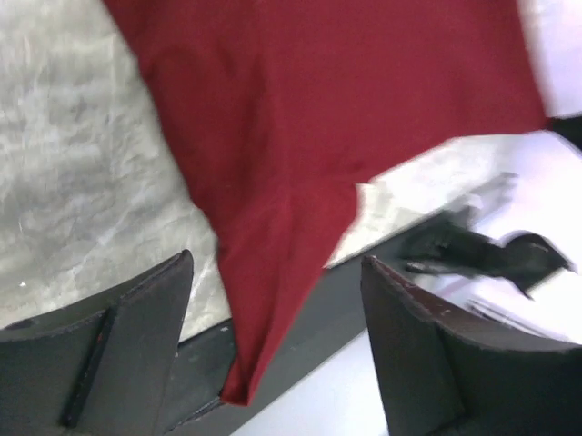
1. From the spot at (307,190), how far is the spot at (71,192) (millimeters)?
Around 159 mm.
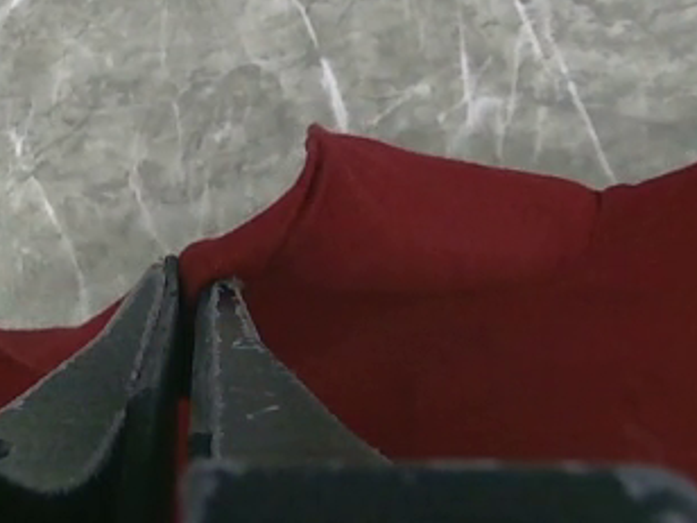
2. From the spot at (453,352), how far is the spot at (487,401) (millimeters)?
Around 23 mm.
